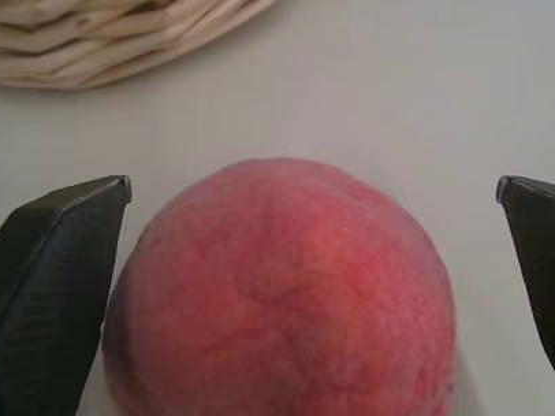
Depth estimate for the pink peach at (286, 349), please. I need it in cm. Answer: It's about 7.1 cm away.
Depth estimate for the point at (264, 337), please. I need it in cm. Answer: It's about 7.2 cm away.
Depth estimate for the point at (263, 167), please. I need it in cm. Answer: It's about 9.3 cm away.
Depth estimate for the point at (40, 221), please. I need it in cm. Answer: It's about 7.1 cm away.
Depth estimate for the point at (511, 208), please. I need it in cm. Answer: It's about 9.6 cm away.
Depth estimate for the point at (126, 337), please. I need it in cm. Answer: It's about 8.5 cm away.
